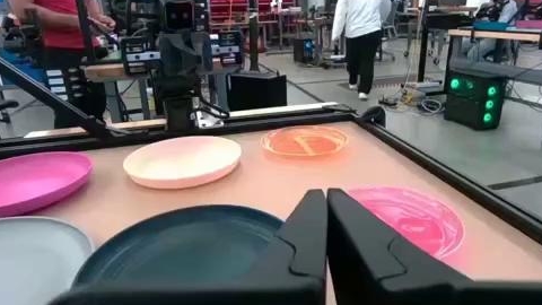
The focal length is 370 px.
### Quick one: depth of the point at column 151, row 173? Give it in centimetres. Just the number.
57.7

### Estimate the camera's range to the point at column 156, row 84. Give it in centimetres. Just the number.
68.8

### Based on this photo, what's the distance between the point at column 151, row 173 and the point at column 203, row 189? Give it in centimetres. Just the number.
10.3

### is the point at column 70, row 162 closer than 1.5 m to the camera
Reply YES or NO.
YES

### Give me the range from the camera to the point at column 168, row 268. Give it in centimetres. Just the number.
35.0

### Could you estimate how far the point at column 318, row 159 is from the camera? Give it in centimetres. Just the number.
61.2

